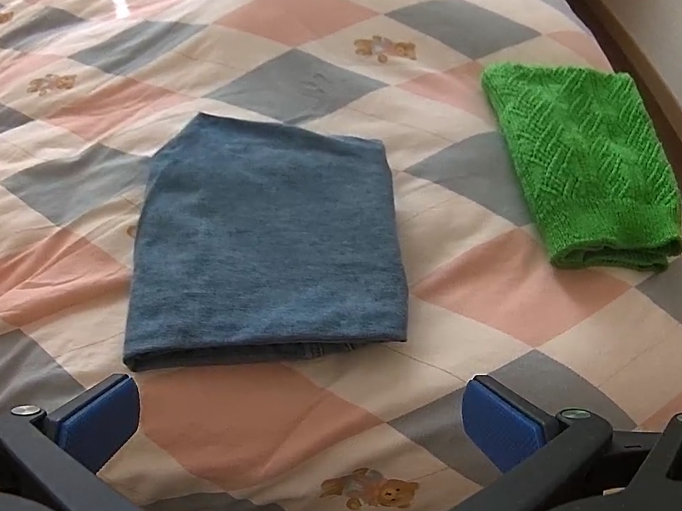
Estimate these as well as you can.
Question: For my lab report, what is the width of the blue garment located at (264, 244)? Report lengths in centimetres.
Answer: Around 24.1 centimetres

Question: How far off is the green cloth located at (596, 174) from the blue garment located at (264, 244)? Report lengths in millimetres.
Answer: Around 344 millimetres

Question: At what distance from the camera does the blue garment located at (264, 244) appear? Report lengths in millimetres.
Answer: Around 459 millimetres

